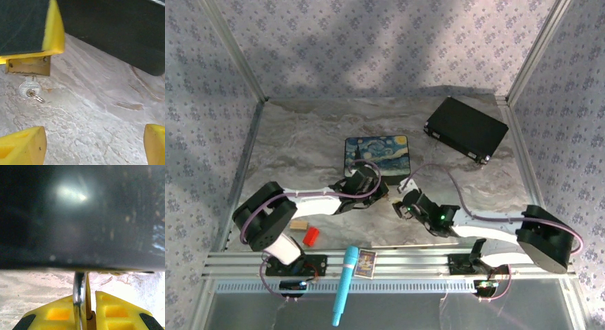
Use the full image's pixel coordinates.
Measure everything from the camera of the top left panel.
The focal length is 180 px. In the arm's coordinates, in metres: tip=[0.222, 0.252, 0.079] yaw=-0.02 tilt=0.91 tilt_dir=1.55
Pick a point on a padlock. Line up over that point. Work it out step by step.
Padlock: at (27, 65)
Where the gripper would land: (95, 141)
Offset right in the image ≈ -0.046 m
Offset up in the image ≈ 0.045 m
Image right, in the arm's axes = (cos(yaw), sin(yaw)) = (cos(-0.02), sin(-0.02)) = (1.000, -0.020)
Image up, in the arm's axes = (-sin(yaw), cos(yaw)) = (0.020, 1.000)
Move = offset right * image right + offset up * image up = -0.046 * (1.000, -0.020) + 0.045 * (0.020, 1.000) = (-0.045, 0.046) m
Goal = tip + move = (0.222, 0.252) + (-0.045, 0.046) = (0.177, 0.298) m
Distance to move = sqrt((-0.045)^2 + 0.046^2) = 0.064 m
Lined up before moving (within 0.02 m)? 0.064 >= 0.02, so no
